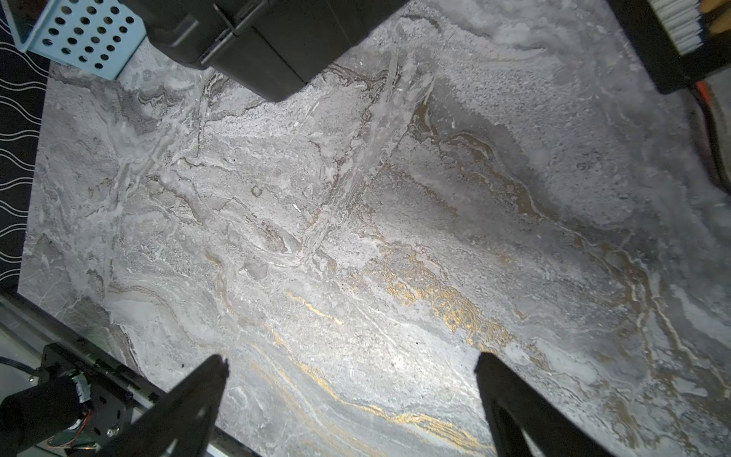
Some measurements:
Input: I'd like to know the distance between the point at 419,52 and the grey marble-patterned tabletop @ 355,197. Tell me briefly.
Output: Roughly 5.1 inches.
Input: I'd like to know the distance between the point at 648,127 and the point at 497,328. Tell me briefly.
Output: Roughly 6.4 inches.
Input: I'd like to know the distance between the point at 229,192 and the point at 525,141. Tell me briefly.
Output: Roughly 11.3 inches.
